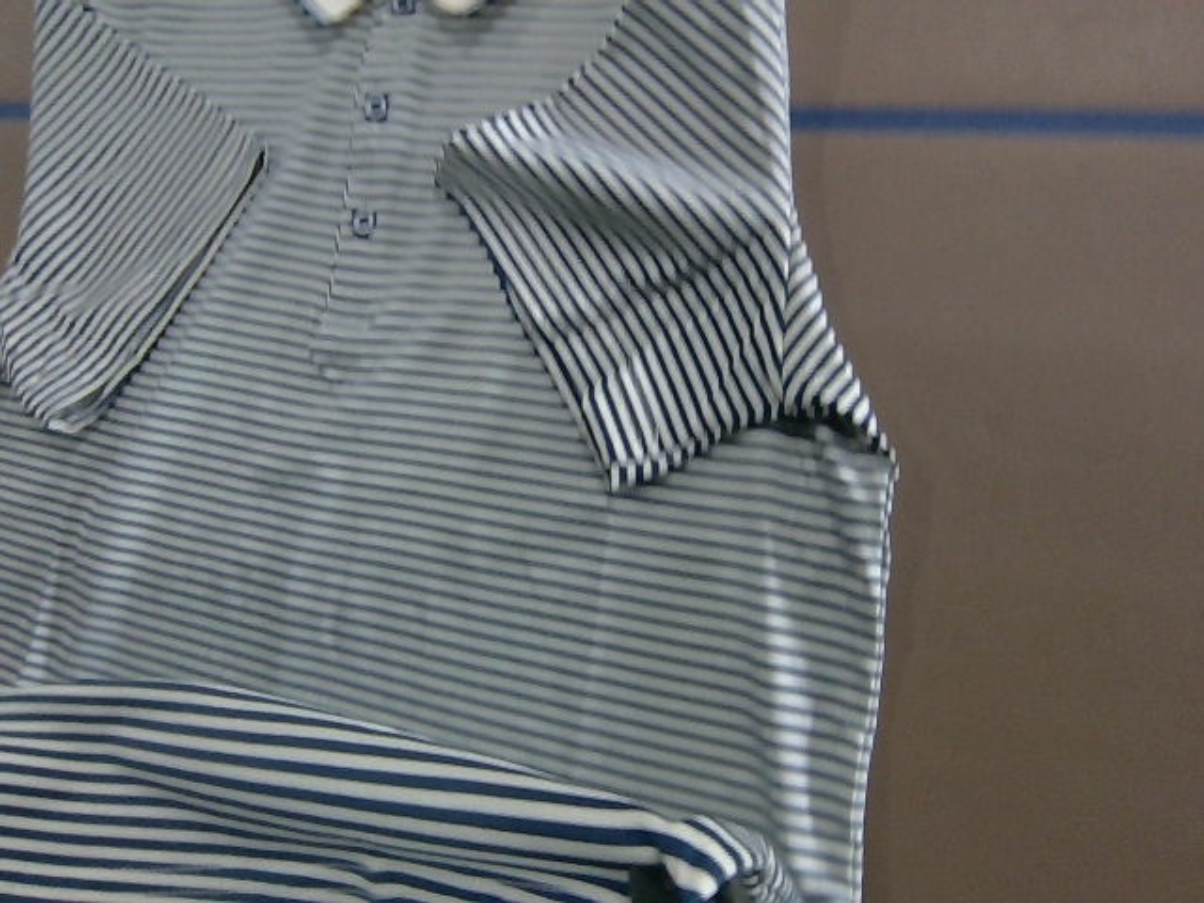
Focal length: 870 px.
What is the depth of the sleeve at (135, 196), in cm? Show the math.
Real size: about 17.0 cm
Opposite edges: (108, 403), (153, 62)
Apparent size = sqrt((153 - 108)^2 + (403 - 62)^2) = 344 px
Distance = focal length * real size / apparent size = 870 * 17.0 / 344 = 43.0 cm
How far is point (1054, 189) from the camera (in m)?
0.31
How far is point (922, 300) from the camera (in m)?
0.32
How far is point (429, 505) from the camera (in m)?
0.35
